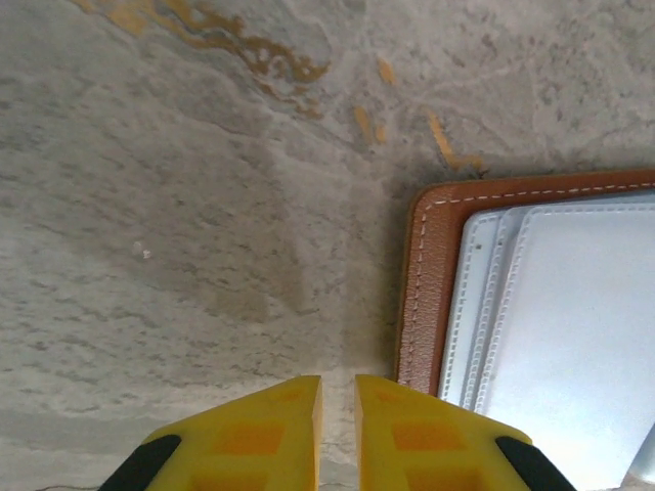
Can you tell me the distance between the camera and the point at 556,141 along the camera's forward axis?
82 mm

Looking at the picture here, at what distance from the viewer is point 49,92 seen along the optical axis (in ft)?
0.21

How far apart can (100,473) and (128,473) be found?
0.229 feet

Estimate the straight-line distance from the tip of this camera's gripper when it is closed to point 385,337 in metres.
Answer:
0.02

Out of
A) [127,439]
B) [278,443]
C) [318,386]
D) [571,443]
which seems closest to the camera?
[278,443]

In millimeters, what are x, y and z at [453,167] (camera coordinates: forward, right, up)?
(81, 25, 16)

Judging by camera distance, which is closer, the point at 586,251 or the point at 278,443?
the point at 278,443

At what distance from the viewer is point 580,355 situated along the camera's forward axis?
10.7 cm

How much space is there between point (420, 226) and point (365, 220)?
0.037 ft

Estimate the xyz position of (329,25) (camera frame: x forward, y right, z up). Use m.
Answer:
(0.067, -0.001, 0.037)

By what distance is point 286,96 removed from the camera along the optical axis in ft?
0.23

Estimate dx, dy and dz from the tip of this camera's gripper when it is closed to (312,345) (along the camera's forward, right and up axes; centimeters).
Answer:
(0.4, -0.6, 1.1)

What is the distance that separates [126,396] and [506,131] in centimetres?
10.4

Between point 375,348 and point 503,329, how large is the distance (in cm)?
3.2

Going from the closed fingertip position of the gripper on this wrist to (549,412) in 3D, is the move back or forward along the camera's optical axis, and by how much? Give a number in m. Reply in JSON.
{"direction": "forward", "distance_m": 0.023}

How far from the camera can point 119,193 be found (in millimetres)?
74

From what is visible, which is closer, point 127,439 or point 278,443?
point 278,443

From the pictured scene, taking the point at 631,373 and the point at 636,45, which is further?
the point at 631,373

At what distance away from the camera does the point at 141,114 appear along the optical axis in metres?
0.07

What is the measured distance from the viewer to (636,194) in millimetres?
88

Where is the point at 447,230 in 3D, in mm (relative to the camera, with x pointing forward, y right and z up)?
(84, 24, 3)

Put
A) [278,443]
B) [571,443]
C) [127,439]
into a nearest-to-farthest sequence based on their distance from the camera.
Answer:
[278,443]
[127,439]
[571,443]

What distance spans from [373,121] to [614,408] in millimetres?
116

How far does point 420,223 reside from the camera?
82mm

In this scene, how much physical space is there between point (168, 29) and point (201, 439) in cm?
6.5

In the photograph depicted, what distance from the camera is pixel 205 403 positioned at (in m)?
0.10

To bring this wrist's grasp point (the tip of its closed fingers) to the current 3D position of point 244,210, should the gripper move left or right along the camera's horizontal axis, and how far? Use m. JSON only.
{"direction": "left", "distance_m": 0.019}
